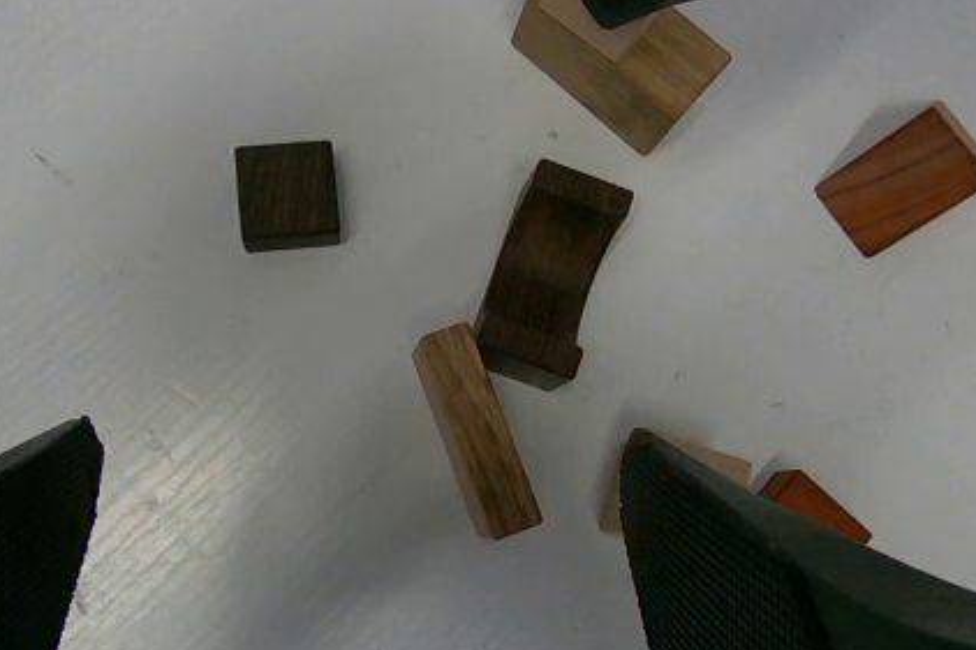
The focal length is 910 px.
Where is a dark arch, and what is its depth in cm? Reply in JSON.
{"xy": [553, 271], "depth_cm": 27.6}
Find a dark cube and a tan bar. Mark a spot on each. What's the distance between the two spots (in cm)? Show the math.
Dark cube: at (290, 195), depth: about 27.3 cm
Tan bar: at (477, 431), depth: about 24.9 cm
Offset across the image: about 8.7 cm
Depth offset = 27.3 - 24.9 = 2.4 cm
Straight-line distance = sqrt(offset across the image^2 + depth offset^2) = sqrt(8.7^2 + 2.4^2) = 9.0 cm
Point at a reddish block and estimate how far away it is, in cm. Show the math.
Pixel: (900, 179)
Edges: (879, 142), (932, 219)
Size in the image = sqrt((932 - 879)^2 + (219 - 142)^2) = 93 px
True size: about 2.9 cm
Depth = focal length * true size / size in the image = 910 * 2.9 / 93 = 28.4 cm
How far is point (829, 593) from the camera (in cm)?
8.2
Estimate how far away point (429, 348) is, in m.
0.253
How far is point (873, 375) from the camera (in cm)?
29.1
